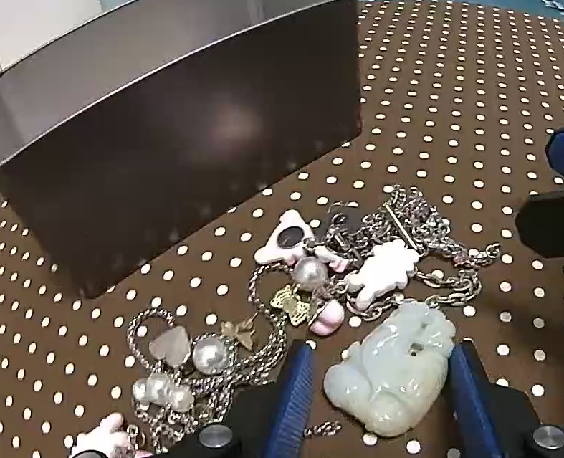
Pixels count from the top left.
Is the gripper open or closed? The gripper is open, with its jaws apart.
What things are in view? Carved pale stone, chains with charms, dark box, polka-dot cloth, gripper
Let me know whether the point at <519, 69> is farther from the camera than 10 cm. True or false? true
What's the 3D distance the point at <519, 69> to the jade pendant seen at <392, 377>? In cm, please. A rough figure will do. Approximately 20 cm.
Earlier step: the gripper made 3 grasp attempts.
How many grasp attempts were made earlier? The gripper made 3 grasp attempts earlier.
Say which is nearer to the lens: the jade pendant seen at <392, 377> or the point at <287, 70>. The jade pendant seen at <392, 377>, it seems.
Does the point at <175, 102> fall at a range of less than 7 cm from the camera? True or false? false
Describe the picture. A blue and black gripper reaches around a carved pale green stone beside tangled silver chains with pearls and charms, on a brown cloth with white dots near a dark box.
